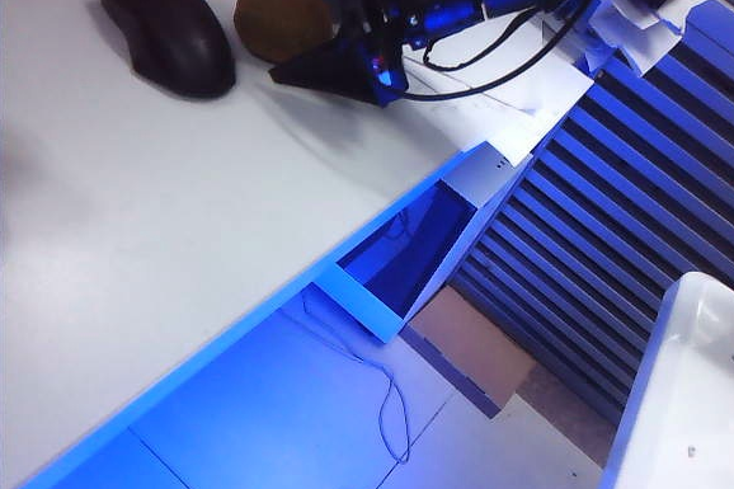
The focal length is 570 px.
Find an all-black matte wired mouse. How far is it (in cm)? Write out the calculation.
Position in the image: (173, 33)
Endpoints: (129, 48), (211, 9)
Span in the image = √((211 - 129)² + (48 - 9)²) = 91 px
True span ≈ 5.9 cm
Distance = focal length · true span / span in the image = 570 · 5.9 / 91 = 37.0 cm
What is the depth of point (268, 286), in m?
0.32
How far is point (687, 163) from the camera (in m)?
0.91
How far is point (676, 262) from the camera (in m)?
1.01
